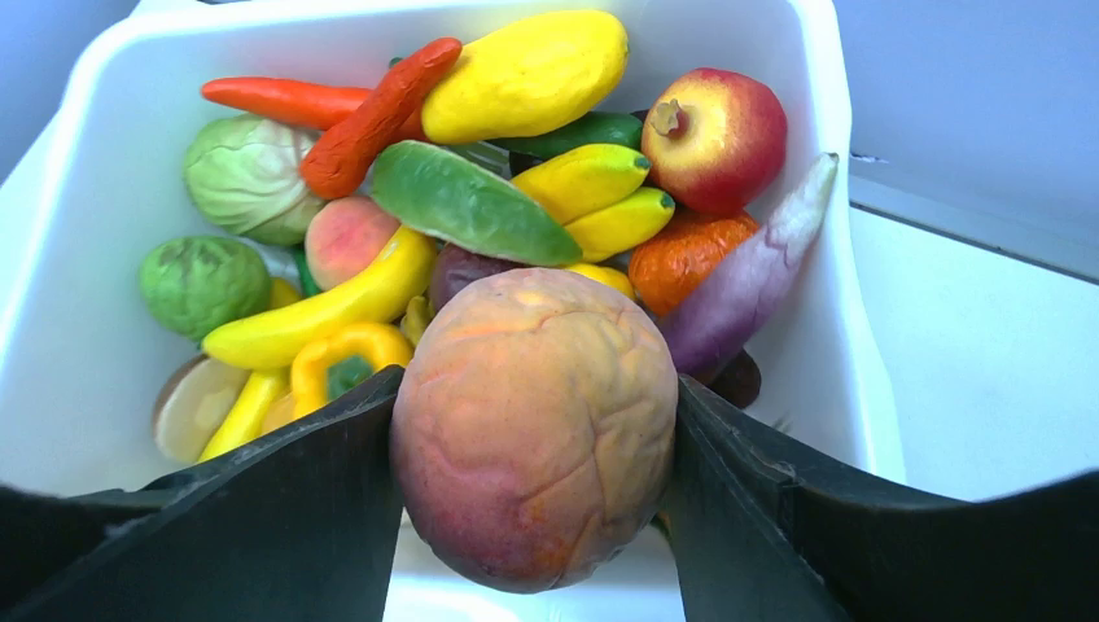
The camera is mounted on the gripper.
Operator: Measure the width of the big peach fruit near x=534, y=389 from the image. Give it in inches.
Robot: ~2.1 inches
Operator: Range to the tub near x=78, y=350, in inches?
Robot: ~12.2 inches
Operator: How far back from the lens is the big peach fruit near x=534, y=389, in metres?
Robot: ~0.094 metres
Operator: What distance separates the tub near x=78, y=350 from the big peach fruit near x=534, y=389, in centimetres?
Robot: ~33.9 centimetres
